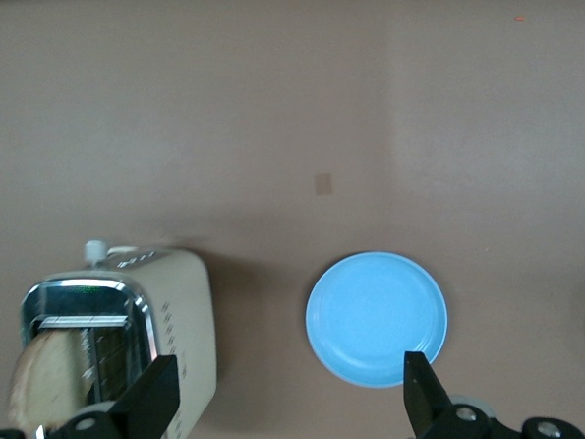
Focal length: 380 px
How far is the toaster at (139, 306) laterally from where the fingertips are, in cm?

Something like 17.6 centimetres left.

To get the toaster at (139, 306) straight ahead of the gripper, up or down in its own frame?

In gripper coordinates, the vertical direction toward the toaster at (139, 306) is down.

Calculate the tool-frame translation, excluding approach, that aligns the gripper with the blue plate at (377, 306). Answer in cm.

Shift 9.5 centimetres right and 10.0 centimetres down.

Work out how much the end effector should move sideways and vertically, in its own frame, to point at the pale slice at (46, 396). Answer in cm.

The gripper should go 26.7 centimetres left and 13.9 centimetres down.

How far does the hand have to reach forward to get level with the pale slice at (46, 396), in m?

0.210 metres along the approach axis.

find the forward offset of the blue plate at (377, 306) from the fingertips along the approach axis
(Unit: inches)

Approx. 15.0 inches.

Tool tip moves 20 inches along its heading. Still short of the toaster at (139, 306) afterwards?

No.

